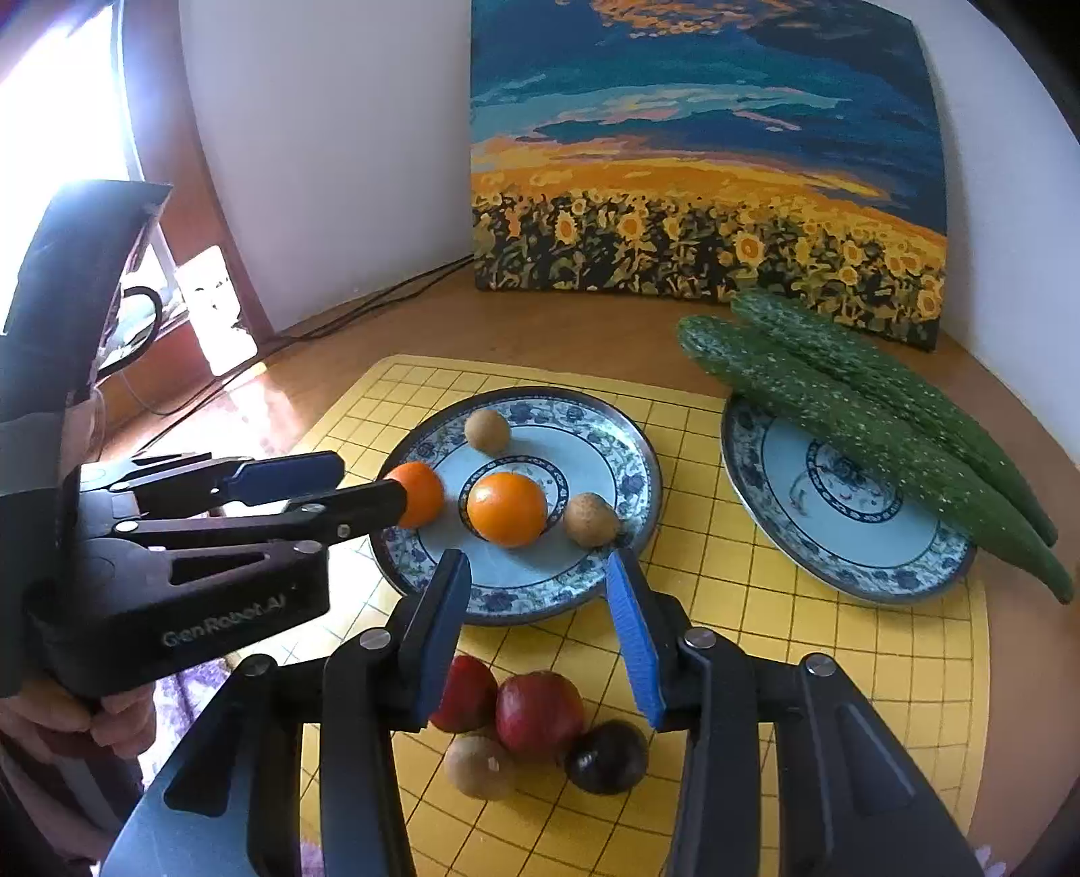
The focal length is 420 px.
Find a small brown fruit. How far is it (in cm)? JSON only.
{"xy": [590, 522], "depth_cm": 17.0}
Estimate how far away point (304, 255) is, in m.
0.42
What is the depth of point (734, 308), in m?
0.24
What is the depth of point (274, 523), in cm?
9.9
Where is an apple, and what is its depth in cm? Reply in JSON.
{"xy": [466, 708], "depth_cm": 12.0}
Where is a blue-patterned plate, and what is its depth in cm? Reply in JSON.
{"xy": [572, 442], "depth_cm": 23.0}
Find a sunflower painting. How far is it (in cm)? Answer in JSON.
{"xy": [710, 150], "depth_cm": 27.3}
